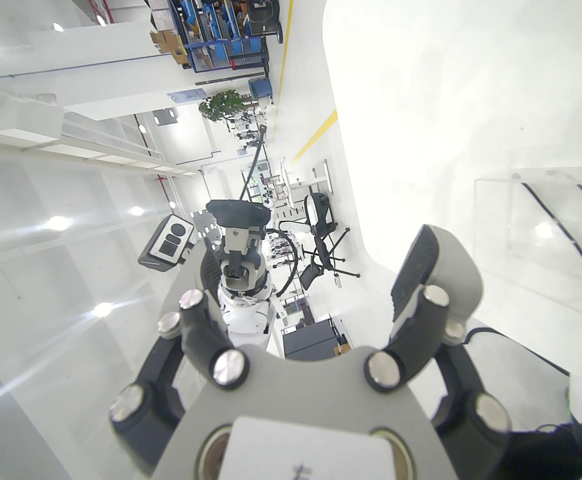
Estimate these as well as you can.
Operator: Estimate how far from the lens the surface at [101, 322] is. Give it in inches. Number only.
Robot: 151.8
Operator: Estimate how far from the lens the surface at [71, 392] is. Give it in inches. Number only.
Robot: 124.4
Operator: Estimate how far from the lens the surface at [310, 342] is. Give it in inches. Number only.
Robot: 176.3
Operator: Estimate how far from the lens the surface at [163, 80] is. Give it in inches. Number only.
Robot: 165.8
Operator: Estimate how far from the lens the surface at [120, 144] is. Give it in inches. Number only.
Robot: 206.3
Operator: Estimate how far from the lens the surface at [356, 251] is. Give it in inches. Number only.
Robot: 102.6
